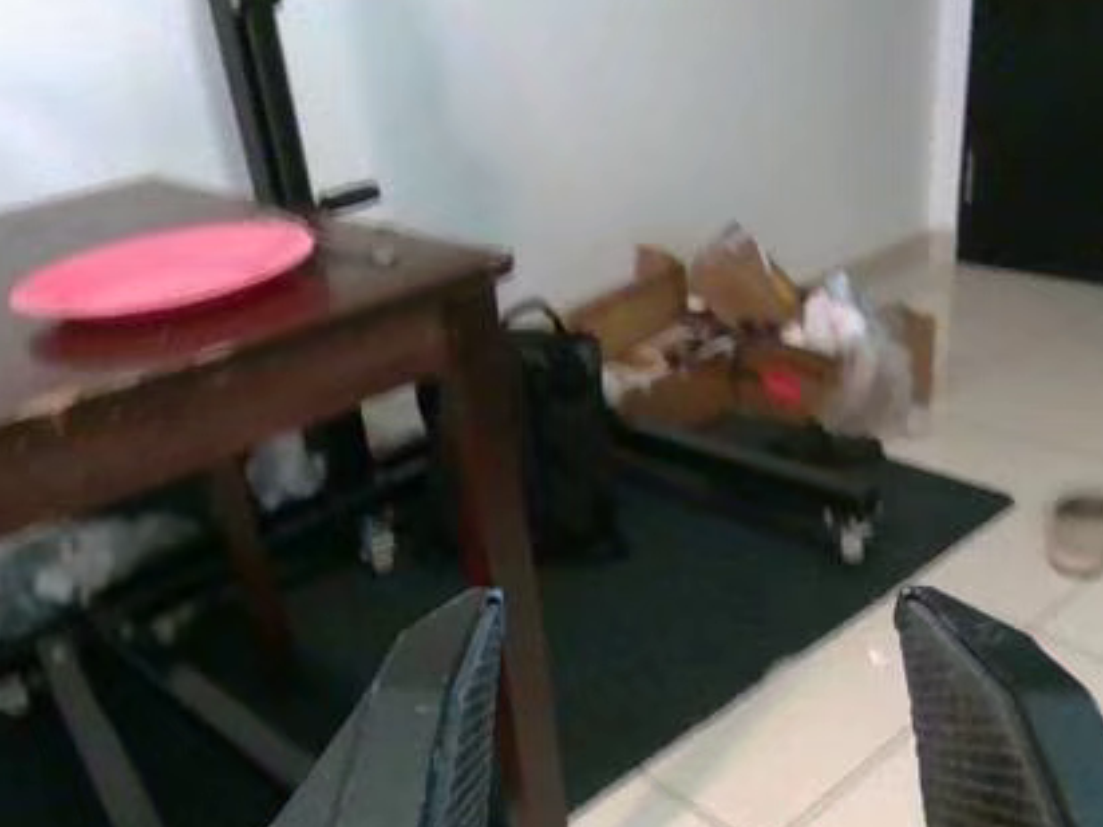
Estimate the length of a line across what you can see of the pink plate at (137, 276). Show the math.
Real size: about 19.8 cm
Edges: (11, 304), (315, 239)
Size in the image = sqrt((315 - 11)^2 + (304 - 239)^2) = 311 px
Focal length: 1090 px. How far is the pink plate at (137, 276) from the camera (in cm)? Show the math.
Distance = focal length * real size / size in the image = 1090 * 19.8 / 311 = 69.4 cm
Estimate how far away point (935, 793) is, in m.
0.101
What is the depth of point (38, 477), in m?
0.577
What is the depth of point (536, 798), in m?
0.916
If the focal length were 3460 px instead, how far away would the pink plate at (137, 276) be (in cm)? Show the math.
Distance = focal length * real size / size in the image = 3460 * 19.8 / 311 = 220.3 cm
